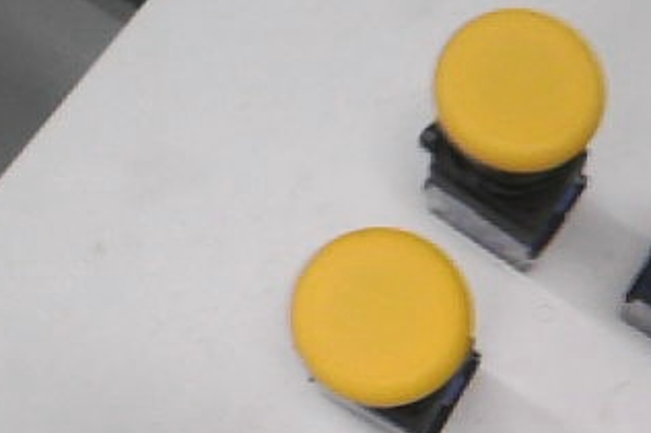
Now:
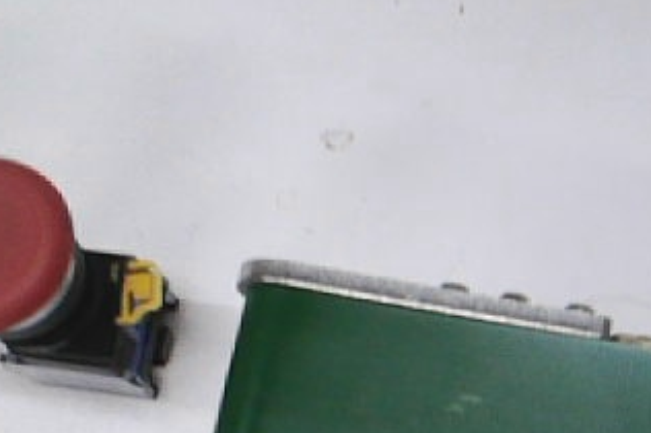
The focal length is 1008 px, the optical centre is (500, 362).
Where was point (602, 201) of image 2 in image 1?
out of view
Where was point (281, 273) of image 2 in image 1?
out of view
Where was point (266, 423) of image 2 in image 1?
out of view
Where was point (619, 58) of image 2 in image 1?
out of view
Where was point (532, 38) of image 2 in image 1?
out of view
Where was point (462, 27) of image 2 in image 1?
out of view
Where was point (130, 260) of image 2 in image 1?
out of view
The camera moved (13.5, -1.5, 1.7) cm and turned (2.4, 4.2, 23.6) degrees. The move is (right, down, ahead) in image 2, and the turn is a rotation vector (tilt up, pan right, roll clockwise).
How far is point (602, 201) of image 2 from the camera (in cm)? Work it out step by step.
Match in image 1: out of view, so can't triangulate
Depth ≈ 29.8 cm
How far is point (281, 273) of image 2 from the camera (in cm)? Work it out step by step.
Match in image 1: out of view, so can't triangulate
Depth ≈ 21.4 cm
